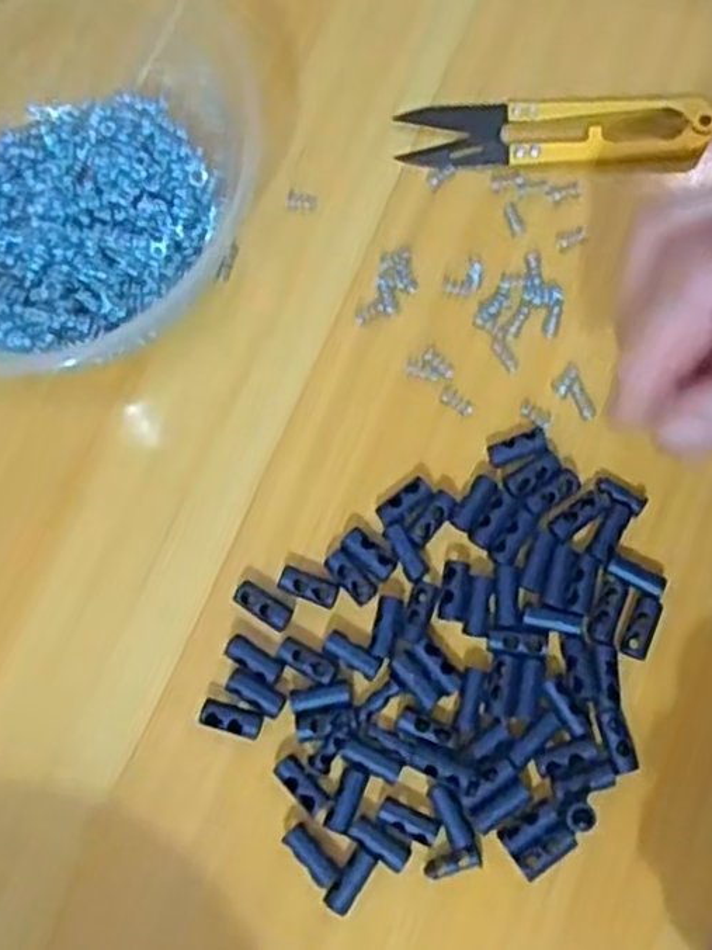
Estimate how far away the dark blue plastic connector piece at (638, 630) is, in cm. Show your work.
Edge pixels: (652, 595), (629, 657)
Real size ≈ 2.0 cm
Apparent size = √((652 - 629)² + (657 - 595)²) = 66 px
Focal length ≈ 970 px
Distance from the camera = focal length · real size / apparent size = 970 · 2.0 / 66 = 29.4 cm
